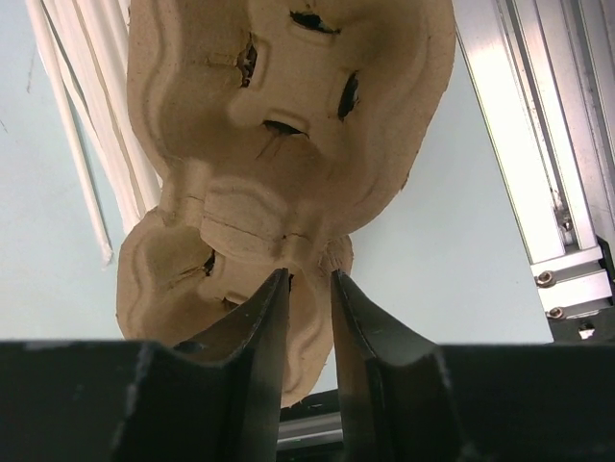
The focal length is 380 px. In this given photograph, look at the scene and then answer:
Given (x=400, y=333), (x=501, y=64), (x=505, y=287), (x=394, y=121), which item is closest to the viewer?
(x=400, y=333)

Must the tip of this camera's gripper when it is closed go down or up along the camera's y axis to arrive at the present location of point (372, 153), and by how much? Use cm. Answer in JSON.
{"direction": "up", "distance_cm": 4.4}

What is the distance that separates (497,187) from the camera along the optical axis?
0.718ft

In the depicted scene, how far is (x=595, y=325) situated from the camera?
26.1cm

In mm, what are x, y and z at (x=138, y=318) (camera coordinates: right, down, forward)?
(-84, 41, 181)

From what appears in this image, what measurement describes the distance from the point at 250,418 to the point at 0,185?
0.327m

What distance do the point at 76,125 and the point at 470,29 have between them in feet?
0.830

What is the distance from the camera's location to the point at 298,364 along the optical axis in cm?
17.6

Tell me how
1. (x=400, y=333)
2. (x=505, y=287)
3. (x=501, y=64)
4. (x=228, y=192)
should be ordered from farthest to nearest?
(x=505, y=287) → (x=501, y=64) → (x=228, y=192) → (x=400, y=333)

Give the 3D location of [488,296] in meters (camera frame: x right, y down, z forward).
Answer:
(0.117, 0.042, 0.247)

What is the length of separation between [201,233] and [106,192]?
0.521 feet

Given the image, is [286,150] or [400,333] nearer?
[400,333]

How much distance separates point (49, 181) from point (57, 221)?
33mm

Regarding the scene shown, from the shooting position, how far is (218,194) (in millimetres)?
143

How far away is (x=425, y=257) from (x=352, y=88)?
130 mm

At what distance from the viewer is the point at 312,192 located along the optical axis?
0.484 feet

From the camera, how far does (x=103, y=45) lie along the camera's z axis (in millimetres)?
221

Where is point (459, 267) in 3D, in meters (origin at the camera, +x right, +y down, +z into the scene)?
(0.095, 0.021, 0.242)

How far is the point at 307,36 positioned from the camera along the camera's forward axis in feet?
0.481

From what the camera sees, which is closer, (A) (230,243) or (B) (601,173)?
(A) (230,243)

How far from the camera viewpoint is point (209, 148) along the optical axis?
0.152 m

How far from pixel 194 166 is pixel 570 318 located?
271 mm

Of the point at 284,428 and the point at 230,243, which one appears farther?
the point at 284,428

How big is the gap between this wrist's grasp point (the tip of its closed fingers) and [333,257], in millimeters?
20

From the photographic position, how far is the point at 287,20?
14.6 cm

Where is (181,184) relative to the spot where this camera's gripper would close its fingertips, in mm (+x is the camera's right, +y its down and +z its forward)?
(-51, -37, 1)

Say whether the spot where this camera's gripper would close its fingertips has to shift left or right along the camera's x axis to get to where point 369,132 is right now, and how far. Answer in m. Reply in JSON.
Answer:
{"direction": "right", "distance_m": 0.020}
